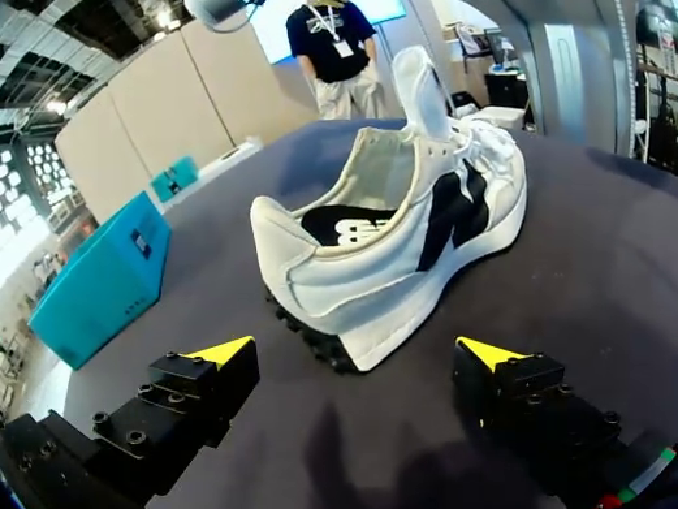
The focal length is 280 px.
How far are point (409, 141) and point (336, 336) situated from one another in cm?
15.7

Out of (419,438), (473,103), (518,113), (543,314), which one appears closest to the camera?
(419,438)

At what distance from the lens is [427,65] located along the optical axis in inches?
5.31

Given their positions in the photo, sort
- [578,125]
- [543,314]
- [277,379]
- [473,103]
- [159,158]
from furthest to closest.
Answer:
1. [473,103]
2. [159,158]
3. [578,125]
4. [277,379]
5. [543,314]

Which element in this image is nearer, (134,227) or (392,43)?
(134,227)

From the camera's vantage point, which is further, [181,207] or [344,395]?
[181,207]

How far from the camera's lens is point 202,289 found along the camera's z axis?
0.348 m

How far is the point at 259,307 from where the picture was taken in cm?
27.5

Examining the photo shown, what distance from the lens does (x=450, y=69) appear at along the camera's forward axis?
7.156 ft

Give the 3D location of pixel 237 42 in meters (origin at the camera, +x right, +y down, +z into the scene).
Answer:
(-0.835, -1.631, 1.572)

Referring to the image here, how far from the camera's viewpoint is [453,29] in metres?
2.022

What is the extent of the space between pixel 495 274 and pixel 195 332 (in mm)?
313

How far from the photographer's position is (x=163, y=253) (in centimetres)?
50.4

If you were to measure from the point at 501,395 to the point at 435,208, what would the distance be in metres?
0.121

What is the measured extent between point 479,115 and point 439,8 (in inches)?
60.36

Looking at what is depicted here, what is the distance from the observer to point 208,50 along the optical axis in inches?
60.43

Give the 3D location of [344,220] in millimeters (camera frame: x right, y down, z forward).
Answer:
(3, -23, 185)

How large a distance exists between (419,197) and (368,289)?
0.199 ft

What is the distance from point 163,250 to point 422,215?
1.840ft

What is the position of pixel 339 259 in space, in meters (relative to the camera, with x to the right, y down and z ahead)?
(0.000, 0.003, 0.144)

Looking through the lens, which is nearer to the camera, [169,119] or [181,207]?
[181,207]

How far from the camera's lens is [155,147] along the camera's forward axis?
5.926 feet

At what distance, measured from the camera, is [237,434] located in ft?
0.554
